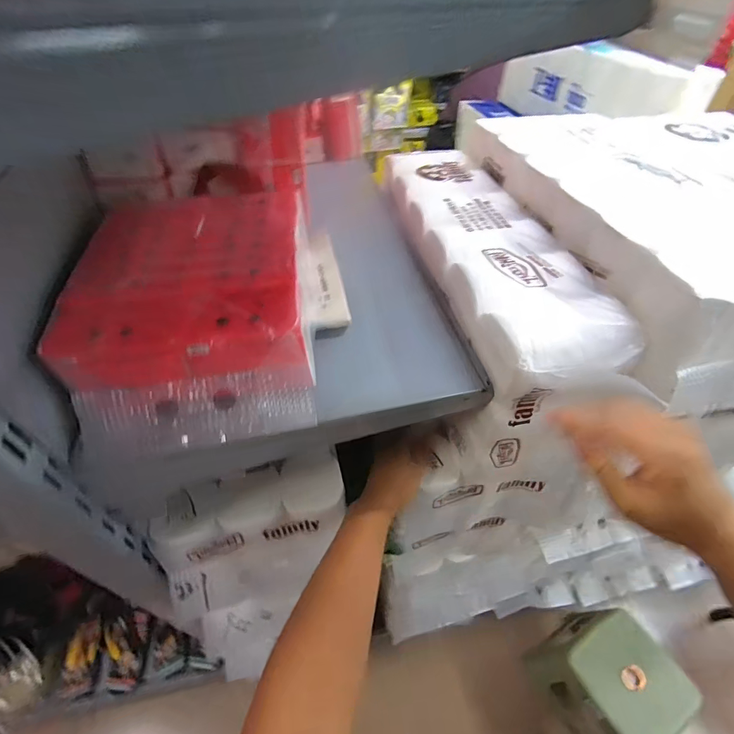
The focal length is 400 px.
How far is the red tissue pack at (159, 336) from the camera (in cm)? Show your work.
Edge pixels: (38, 345), (312, 345)
True span ~ 28.0 cm
Span in pixels = 312 - 38 = 274 px
Distance = focal length * true span / span in pixels = 400 * 28.0 / 274 = 40.9 cm
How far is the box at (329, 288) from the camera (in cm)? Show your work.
Edge pixels: (311, 235), (334, 329)
True span ~ 11.8 cm
Span in pixels = sqrt((334 - 311)**2 + (329 - 235)**2) = 97 px
Distance = focal length * true span / span in pixels = 400 * 11.8 / 97 = 48.7 cm
